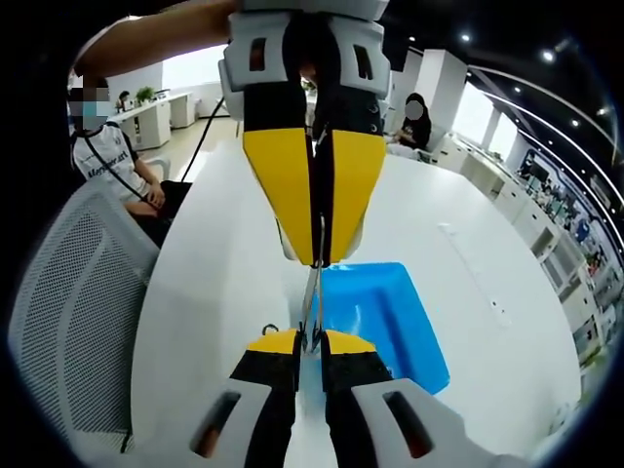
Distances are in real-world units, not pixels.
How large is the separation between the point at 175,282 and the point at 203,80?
14.909 ft

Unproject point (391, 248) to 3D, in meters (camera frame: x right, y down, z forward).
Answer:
(0.136, 0.018, 0.347)

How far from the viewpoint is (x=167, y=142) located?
2.394 meters

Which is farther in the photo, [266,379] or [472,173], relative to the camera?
[472,173]

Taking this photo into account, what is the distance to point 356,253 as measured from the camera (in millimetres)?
324

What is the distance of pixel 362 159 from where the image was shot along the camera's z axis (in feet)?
0.219

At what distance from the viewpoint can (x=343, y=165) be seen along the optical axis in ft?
0.217

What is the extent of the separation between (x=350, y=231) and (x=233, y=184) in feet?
1.325

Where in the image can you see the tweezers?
(313, 287)

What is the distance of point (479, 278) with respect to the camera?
327 millimetres

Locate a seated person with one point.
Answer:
(112,161)

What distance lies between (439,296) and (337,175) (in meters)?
0.315

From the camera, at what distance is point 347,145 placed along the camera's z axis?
6.5cm

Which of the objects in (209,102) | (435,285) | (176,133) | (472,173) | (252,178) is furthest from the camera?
(209,102)

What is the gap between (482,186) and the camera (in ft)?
7.619

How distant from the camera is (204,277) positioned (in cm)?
24.2

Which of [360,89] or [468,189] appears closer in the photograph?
[360,89]

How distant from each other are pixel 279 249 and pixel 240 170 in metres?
0.275

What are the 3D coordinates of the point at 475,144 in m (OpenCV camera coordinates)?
(3.934, -2.282, 3.507)
